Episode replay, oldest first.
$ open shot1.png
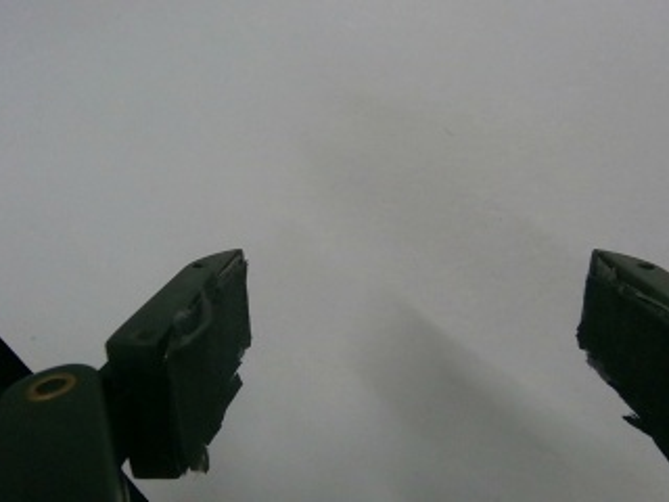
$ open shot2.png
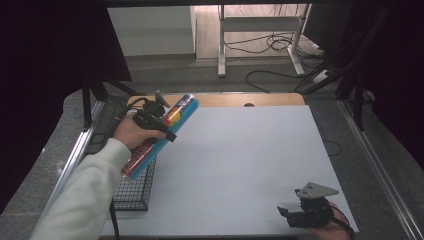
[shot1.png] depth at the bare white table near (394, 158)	17.6 cm
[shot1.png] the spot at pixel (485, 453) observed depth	13.1 cm
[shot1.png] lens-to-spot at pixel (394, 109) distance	18.5 cm
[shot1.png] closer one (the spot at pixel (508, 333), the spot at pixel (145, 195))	the spot at pixel (508, 333)
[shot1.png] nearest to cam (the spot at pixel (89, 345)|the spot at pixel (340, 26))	the spot at pixel (89, 345)
